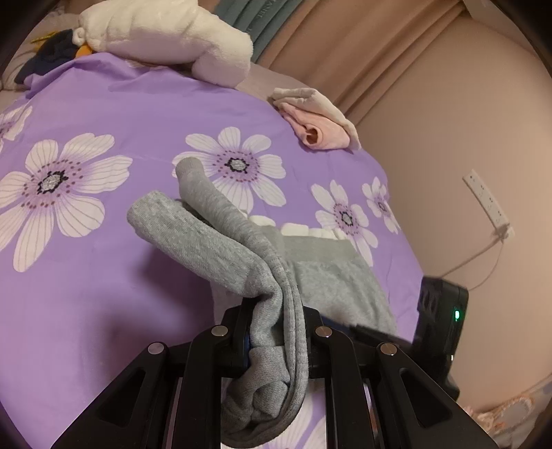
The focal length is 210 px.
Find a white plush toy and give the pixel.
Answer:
(173, 38)

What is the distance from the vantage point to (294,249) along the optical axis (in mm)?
304

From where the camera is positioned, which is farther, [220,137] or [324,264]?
[220,137]

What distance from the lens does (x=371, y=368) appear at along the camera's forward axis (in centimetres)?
6.4

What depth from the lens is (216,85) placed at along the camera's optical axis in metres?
0.41

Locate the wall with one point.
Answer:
(466, 104)

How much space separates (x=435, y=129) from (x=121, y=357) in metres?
1.56

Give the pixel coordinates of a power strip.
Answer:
(486, 204)

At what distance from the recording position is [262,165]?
434 millimetres

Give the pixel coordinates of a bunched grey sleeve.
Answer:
(221, 238)

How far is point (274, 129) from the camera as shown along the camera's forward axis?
50.5 cm

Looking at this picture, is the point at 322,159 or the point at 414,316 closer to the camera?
the point at 414,316

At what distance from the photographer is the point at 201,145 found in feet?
1.23

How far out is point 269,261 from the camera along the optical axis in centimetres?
10.2

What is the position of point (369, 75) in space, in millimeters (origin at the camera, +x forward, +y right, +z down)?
(1066, 658, -1134)

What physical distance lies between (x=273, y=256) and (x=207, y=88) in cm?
49.8

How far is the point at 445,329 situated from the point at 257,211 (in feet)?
1.00

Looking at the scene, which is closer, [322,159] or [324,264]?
[324,264]

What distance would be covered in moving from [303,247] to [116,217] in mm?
261

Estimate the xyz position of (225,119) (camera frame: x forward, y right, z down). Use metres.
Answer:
(0.438, -0.118, -0.277)

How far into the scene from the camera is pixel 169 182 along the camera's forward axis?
28.1 cm
